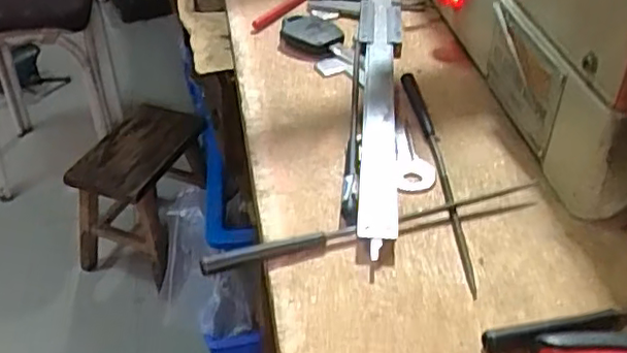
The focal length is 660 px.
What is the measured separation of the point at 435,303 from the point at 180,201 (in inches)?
33.35

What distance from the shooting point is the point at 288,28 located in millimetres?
364

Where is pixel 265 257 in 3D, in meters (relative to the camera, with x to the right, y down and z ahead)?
(-0.018, 0.030, 0.241)

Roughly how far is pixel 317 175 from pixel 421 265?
0.063 meters

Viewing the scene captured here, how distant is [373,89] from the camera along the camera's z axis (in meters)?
0.320

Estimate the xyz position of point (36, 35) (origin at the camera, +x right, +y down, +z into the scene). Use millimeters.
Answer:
(-548, -279, 1293)

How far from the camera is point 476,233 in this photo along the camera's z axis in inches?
10.00

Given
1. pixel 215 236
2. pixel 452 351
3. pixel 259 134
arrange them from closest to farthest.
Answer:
pixel 452 351
pixel 259 134
pixel 215 236

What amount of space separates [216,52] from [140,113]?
0.800 meters

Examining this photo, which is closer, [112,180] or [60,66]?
[112,180]

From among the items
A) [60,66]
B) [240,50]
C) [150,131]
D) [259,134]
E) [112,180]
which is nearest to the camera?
[259,134]

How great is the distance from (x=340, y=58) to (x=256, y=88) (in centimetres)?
5.0

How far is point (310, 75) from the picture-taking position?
34.2cm

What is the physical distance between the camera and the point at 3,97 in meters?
1.779

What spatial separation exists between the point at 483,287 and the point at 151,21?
7.117 feet

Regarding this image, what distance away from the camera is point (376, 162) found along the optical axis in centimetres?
28.0

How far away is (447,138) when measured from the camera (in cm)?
30.1

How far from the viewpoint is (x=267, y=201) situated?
0.269 meters

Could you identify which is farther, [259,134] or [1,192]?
[1,192]

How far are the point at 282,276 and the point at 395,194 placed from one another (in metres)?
0.061

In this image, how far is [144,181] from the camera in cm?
116.1

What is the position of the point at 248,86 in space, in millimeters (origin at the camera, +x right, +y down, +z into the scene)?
(-34, -46, 337)

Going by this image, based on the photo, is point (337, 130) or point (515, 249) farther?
point (337, 130)
